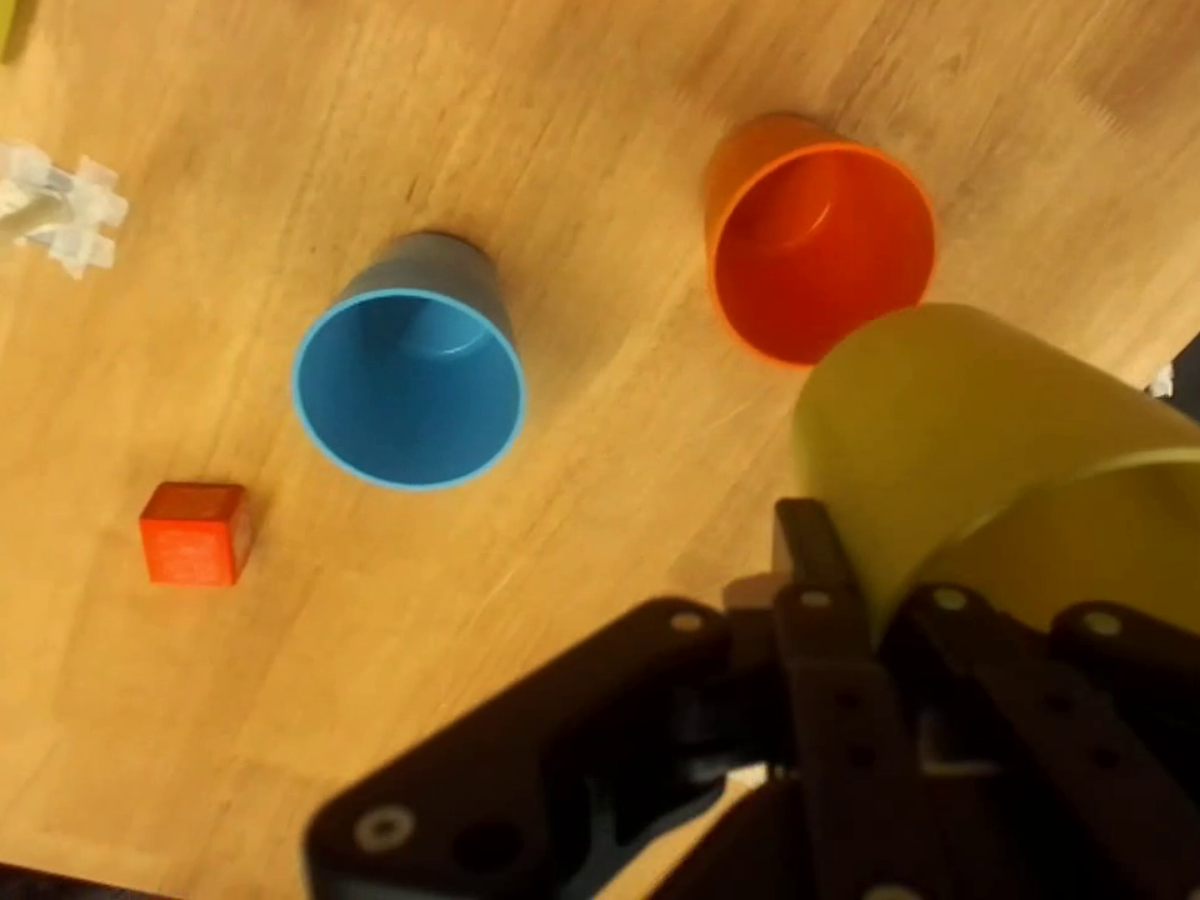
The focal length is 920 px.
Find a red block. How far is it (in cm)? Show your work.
Location: (195, 535)
Edges: (195, 483), (195, 588)
Span in the image = 588 - 483 = 105 px
True span ≈ 4.7 cm
Distance = focal length × true span / span in the image = 920 × 4.7 / 105 = 41.2 cm
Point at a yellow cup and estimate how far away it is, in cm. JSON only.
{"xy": [979, 413], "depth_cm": 14.9}
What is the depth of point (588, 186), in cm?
36.0
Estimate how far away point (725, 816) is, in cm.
9.1
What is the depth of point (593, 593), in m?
0.476
